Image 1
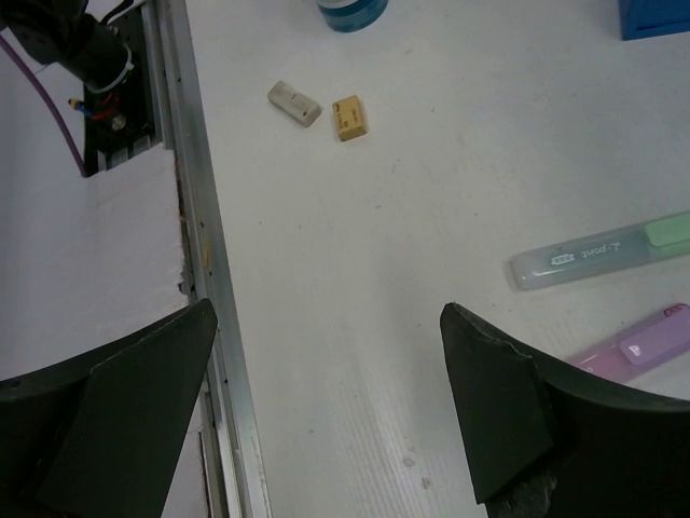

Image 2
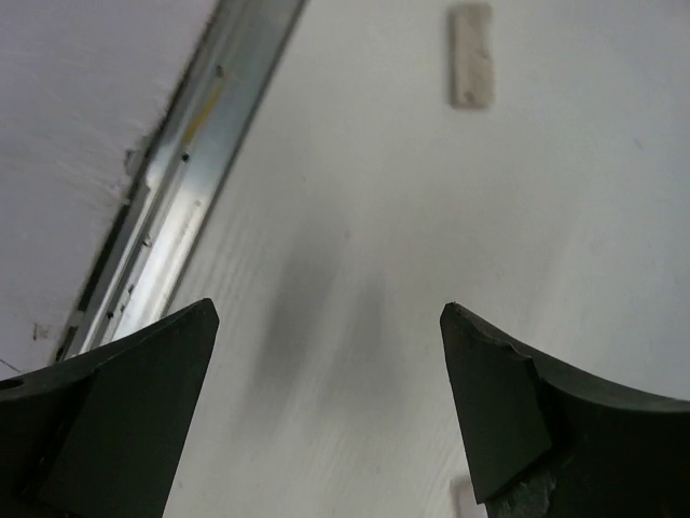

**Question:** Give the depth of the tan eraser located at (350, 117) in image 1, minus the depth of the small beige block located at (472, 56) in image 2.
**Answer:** 11.0 centimetres.

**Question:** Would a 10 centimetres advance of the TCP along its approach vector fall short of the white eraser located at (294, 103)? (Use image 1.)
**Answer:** Yes.

